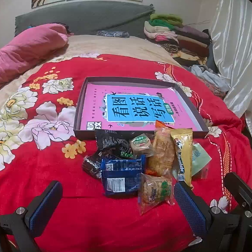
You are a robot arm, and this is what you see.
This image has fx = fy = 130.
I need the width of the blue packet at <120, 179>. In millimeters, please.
56 millimeters

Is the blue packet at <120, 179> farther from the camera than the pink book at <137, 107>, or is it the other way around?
the pink book

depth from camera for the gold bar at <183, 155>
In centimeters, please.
20.2 centimeters

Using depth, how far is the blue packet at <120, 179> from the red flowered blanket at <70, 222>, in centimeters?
10.3 centimeters

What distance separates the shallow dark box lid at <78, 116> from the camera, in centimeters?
27.5 centimeters

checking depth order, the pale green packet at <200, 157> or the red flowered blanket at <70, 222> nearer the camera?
the red flowered blanket

